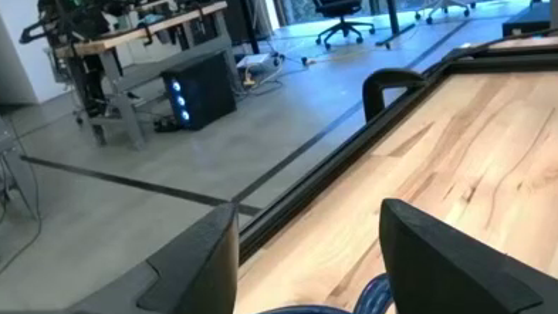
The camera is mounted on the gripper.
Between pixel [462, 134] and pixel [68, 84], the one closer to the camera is pixel [462, 134].
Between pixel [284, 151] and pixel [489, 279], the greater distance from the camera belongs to pixel [284, 151].
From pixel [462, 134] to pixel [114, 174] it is 2.99 m.
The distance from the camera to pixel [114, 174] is 3.21 m.
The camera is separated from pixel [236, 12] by 4.90 m.
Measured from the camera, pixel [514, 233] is 0.38 m away.
